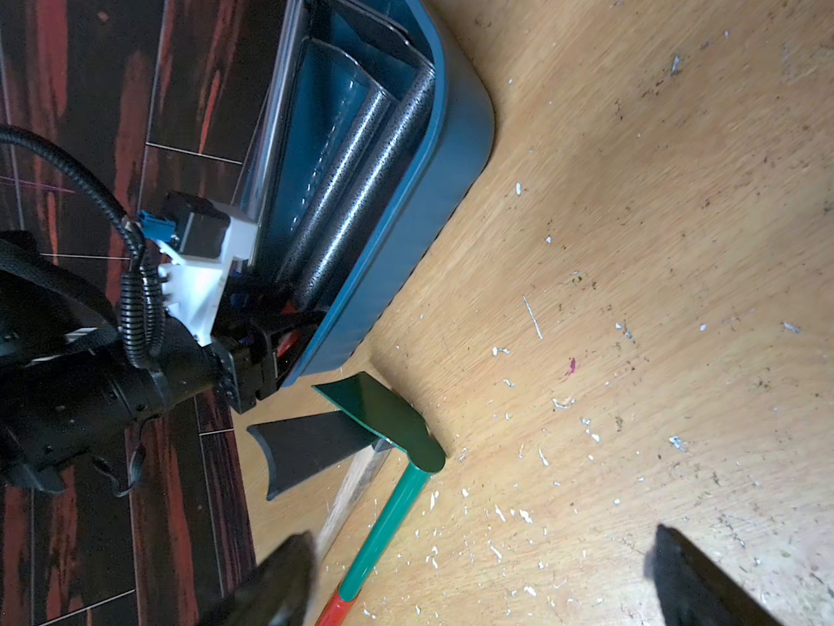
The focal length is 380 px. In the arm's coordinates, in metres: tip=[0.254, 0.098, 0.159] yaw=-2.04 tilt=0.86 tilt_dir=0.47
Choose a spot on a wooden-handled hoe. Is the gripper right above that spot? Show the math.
Wooden-handled hoe: at (311, 451)
Going straight down, the gripper lands at: (670, 437)
Offset right in the picture ≈ -0.237 m
Offset up in the picture ≈ -0.037 m
Picture right, in the arm's axes = (cos(yaw), sin(yaw)) = (cos(-2.04), sin(-2.04)) = (-0.452, -0.892)
Picture up, in the arm's axes = (-sin(yaw), cos(yaw)) = (0.892, -0.452)
Move = offset right · picture right + offset up · picture up = -0.237 · (-0.452, -0.892) + (-0.037) · (0.892, -0.452) = (0.074, 0.228) m
Goal = tip + move = (0.254, 0.098) + (0.074, 0.228) = (0.328, 0.326) m
Distance to move = √(0.074² + 0.228²) = 0.240 m
Lined up (within 0.02 m)? 0.240 ≥ 0.02, so no
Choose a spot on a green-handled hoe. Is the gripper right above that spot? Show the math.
Green-handled hoe: at (387, 515)
Going straight down, the gripper lands at: (670, 437)
Offset right in the picture ≈ -0.241 m
Offset up in the picture ≈ -0.109 m
Picture right, in the arm's axes = (cos(yaw), sin(yaw)) = (cos(-2.04), sin(-2.04)) = (-0.452, -0.892)
Picture up, in the arm's axes = (-sin(yaw), cos(yaw)) = (0.892, -0.452)
Move = offset right · picture right + offset up · picture up = -0.241 · (-0.452, -0.892) + (-0.109) · (0.892, -0.452) = (0.012, 0.264) m
Goal = tip + move = (0.254, 0.098) + (0.012, 0.264) = (0.266, 0.362) m
Distance to move = √(0.012² + 0.264²) = 0.264 m
Lined up (within 0.02 m)? 0.264 ≥ 0.02, so no
